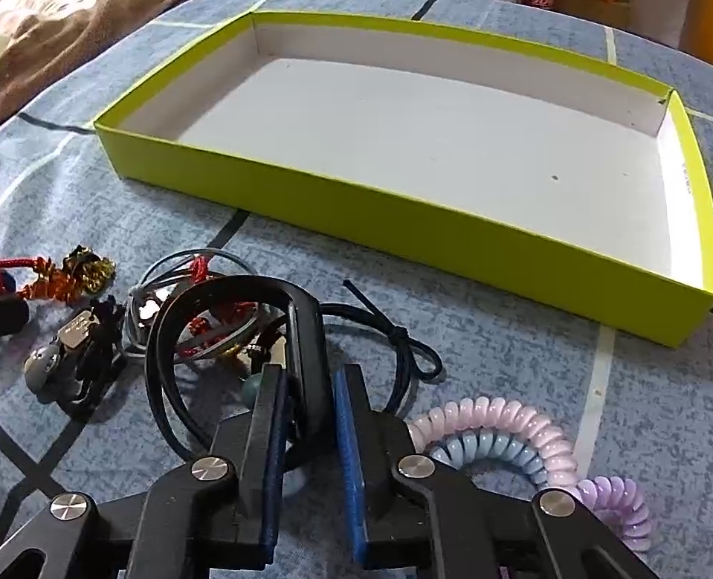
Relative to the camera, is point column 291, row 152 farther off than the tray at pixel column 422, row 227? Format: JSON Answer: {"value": true}
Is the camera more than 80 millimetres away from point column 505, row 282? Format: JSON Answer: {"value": true}
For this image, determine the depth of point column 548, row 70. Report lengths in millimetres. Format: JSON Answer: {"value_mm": 221}
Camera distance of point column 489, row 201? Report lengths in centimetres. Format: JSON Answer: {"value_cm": 18.6}
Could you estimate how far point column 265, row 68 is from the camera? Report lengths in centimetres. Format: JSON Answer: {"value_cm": 27.2}
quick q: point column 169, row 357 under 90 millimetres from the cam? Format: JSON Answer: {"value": false}
